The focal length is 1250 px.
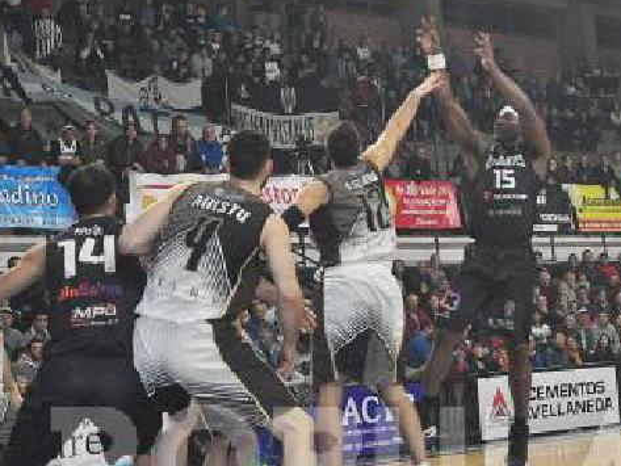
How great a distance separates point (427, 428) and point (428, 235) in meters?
5.23

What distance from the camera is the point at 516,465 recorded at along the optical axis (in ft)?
28.4

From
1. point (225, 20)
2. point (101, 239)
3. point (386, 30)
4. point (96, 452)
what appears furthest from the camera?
point (386, 30)

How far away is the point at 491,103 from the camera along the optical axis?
87.8ft

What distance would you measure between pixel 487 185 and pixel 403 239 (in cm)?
1167

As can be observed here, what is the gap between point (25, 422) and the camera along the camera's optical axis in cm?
575

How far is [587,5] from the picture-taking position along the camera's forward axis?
109ft

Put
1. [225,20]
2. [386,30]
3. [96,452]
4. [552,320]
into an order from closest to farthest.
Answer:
[96,452] → [552,320] → [225,20] → [386,30]

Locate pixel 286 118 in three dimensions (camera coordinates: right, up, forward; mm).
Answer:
(-397, 1914, 21055)

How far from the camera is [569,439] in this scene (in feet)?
55.3

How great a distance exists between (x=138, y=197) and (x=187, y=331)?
34.6 ft

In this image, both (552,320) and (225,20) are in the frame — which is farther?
(225,20)

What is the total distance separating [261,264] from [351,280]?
5.04 ft

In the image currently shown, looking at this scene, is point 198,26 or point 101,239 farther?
point 198,26

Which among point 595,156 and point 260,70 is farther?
point 595,156

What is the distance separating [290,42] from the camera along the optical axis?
25186mm

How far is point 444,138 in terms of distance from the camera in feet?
79.9

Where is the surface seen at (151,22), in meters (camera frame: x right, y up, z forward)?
(-2.83, 3.75, 22.42)

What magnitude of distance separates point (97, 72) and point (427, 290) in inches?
247

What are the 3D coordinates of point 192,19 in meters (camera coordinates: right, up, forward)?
(-2.16, 3.91, 22.96)

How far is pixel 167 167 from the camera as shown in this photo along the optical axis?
17.6 metres

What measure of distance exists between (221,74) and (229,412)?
15.7 meters

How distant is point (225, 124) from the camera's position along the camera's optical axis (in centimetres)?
2081
